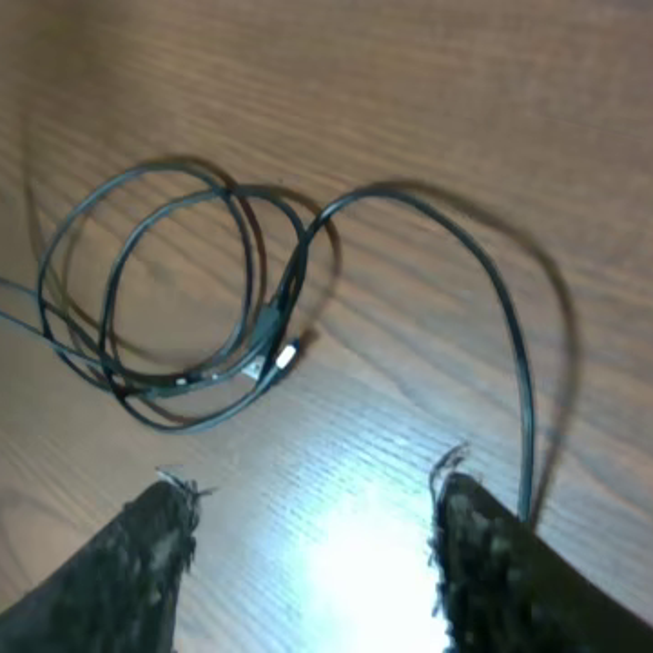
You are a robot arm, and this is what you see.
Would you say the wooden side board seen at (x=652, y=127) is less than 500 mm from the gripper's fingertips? Yep.
